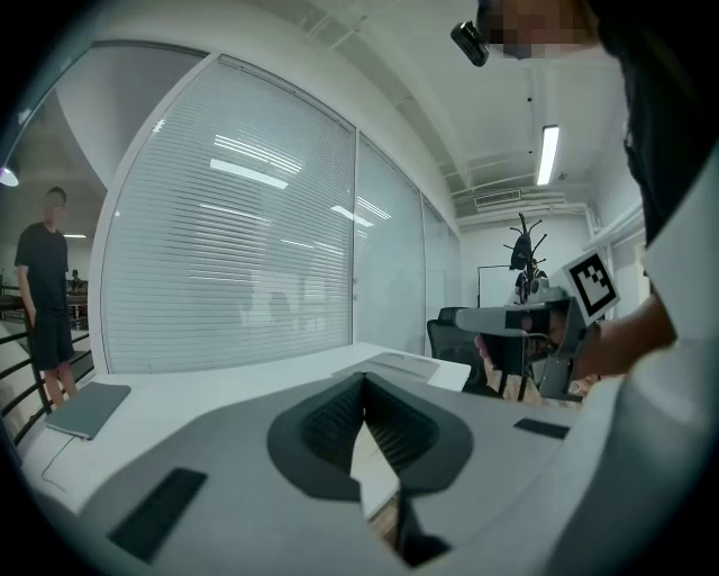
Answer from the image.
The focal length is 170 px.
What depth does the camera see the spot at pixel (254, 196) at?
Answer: 57.8 cm
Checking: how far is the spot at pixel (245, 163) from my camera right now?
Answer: 53.2 cm
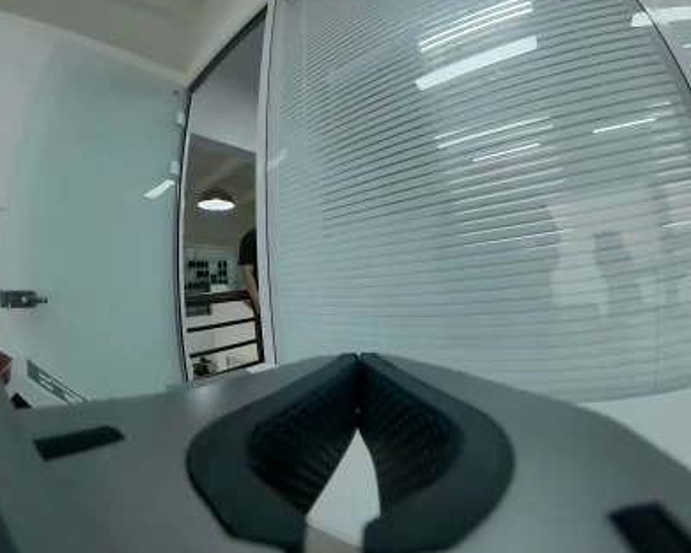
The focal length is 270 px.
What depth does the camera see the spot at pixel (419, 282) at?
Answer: 54.4 cm
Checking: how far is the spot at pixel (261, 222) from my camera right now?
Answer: 81.6 cm
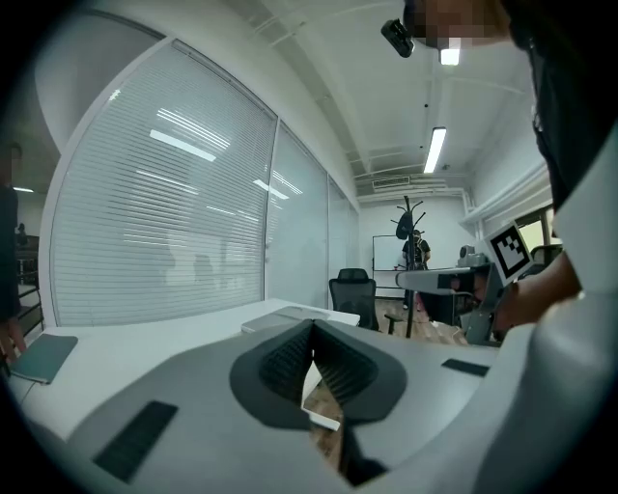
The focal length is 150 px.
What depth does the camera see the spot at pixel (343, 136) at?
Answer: 254.2 cm
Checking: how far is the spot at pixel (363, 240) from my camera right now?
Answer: 380.0 cm
